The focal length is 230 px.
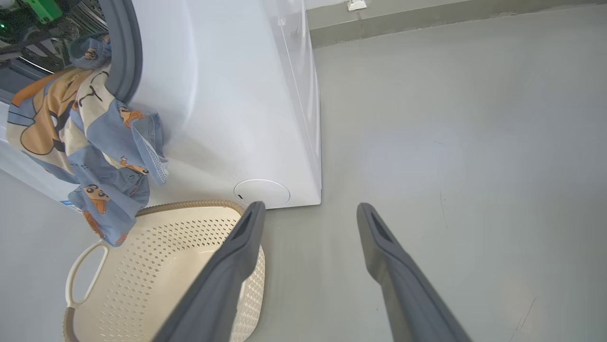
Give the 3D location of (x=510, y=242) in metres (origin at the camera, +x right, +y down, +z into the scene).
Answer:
(0.342, 0.115, 0.376)

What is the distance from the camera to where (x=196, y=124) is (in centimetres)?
31.6

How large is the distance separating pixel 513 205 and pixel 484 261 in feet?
0.412

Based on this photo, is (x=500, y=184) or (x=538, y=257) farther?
(x=500, y=184)

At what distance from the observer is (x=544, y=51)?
25.19 inches

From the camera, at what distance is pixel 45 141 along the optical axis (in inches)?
11.32

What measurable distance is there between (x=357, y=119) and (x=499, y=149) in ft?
1.045

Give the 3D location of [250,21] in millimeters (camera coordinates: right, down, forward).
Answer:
(-49, -139, 213)

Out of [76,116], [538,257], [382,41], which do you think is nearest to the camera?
[76,116]

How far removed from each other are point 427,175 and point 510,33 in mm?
662

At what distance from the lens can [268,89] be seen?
0.270 meters

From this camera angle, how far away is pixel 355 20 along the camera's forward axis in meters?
0.839

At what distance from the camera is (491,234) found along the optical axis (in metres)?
0.390

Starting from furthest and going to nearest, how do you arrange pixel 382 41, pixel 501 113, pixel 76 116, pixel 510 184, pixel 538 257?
pixel 382 41 → pixel 501 113 → pixel 510 184 → pixel 538 257 → pixel 76 116

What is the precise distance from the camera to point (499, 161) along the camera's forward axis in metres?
0.467

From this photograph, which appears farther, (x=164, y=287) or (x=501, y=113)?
(x=501, y=113)

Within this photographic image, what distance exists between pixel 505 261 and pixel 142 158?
1.773ft

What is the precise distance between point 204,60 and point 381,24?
82.9 centimetres

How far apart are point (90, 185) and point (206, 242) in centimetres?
22.0

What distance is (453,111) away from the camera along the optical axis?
1.890 feet

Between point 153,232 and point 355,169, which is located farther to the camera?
point 355,169

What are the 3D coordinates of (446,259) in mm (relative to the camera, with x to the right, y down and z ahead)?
(236, 144, 383)

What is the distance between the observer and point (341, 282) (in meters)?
0.397
